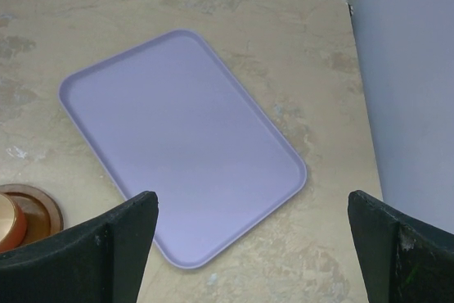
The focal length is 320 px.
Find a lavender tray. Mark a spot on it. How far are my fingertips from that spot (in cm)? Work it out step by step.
Where the fingertips would meet: at (252, 197), depth: about 15.0 cm
Lavender tray: at (173, 128), depth: about 44.1 cm
Ahead = object depth - fingertip depth = 44.1 - 15.0 = 29.1 cm
Right of the fingertips: about -11.0 cm
Down from the fingertips: about -6.4 cm
Total distance = sqrt(ahead^2 + right^2 + down^2) = sqrt(29.1^2 + (-11.0)^2 + (-6.4)^2) = 31.8 cm
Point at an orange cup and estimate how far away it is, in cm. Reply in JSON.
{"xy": [6, 219], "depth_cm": 30.8}
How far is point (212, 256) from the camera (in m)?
0.382
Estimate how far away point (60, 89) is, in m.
0.417
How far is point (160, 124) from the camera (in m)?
0.438
